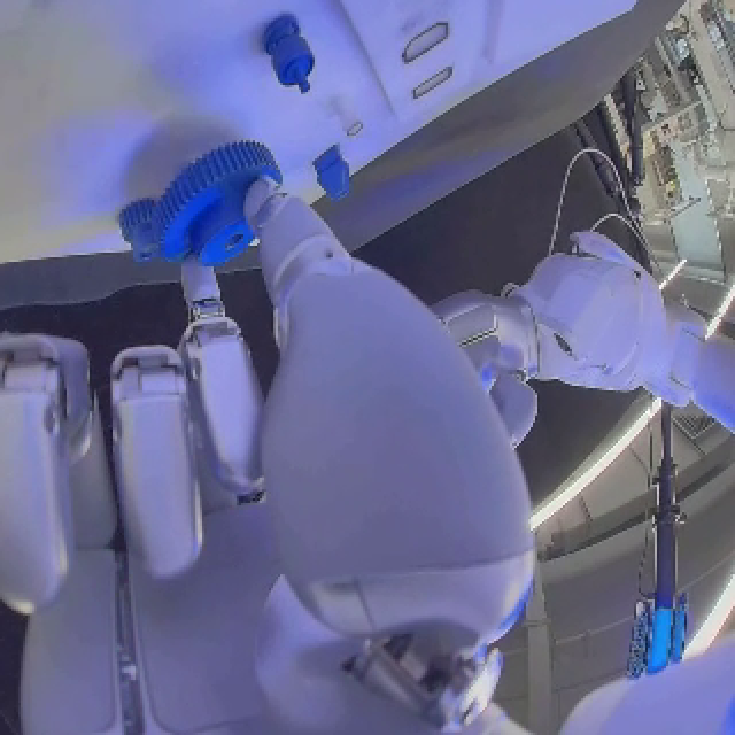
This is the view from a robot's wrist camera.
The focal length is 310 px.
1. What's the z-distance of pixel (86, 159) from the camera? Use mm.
Approximately 69 mm.
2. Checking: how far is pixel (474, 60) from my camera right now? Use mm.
Approximately 141 mm.
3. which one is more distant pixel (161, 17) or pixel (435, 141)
Pixel (435, 141).
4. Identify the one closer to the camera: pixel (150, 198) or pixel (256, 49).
Pixel (256, 49).
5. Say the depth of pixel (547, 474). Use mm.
Approximately 1207 mm.
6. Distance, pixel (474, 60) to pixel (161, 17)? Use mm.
Approximately 165 mm.
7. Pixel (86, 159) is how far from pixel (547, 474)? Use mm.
Approximately 1490 mm.
